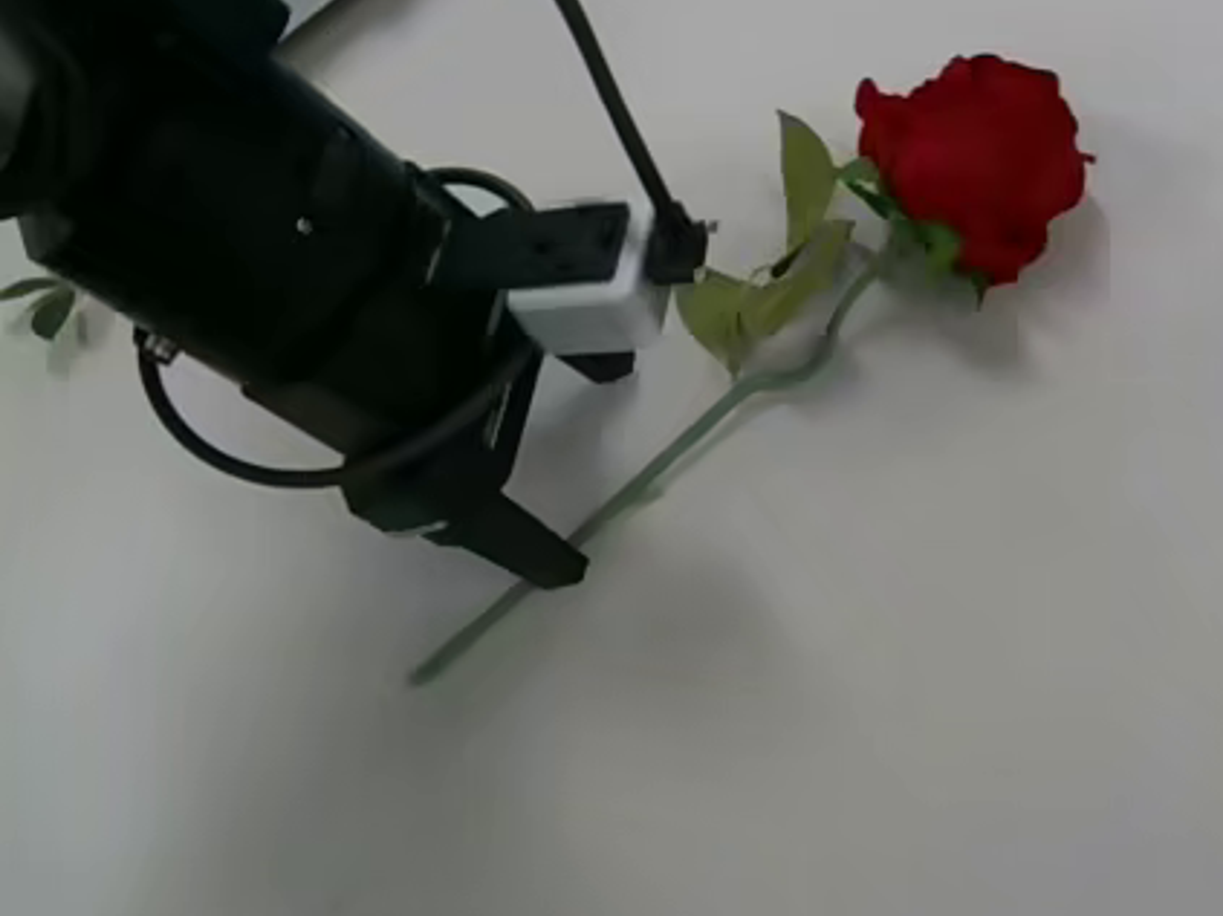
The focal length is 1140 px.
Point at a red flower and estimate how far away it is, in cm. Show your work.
Pixel: (978, 163)
Edge pixels: (900, 238), (1025, 68)
Span in pixels = √((1025 - 900)² + (238 - 68)²) = 211 px
True span ≈ 6.9 cm
Distance from the camera = focal length × true span / span in pixels = 1140 × 6.9 / 211 = 37.3 cm
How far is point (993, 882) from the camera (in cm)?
31.9
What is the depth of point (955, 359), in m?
0.406
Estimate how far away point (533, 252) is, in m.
0.325
